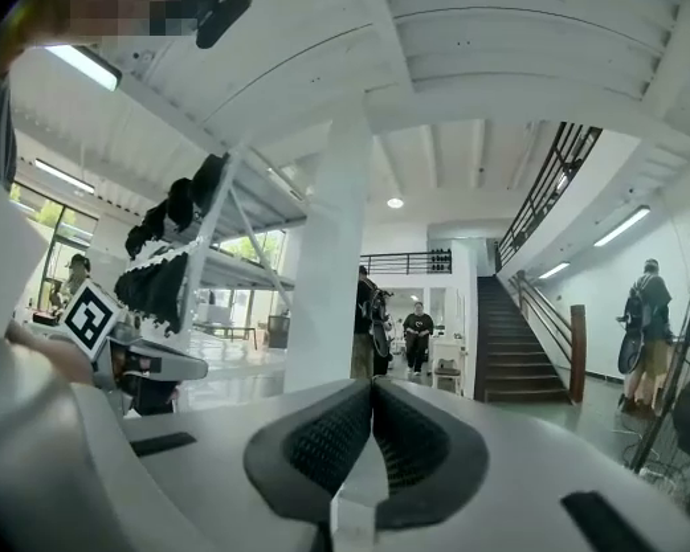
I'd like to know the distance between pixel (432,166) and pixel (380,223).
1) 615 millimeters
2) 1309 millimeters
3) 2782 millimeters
3
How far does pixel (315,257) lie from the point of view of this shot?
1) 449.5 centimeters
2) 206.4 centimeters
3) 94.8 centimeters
3
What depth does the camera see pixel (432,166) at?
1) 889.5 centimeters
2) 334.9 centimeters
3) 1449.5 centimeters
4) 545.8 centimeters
4
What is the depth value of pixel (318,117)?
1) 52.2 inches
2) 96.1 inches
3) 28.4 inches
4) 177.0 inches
1
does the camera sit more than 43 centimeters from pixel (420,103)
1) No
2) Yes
2
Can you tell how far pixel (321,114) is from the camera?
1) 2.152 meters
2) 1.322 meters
2
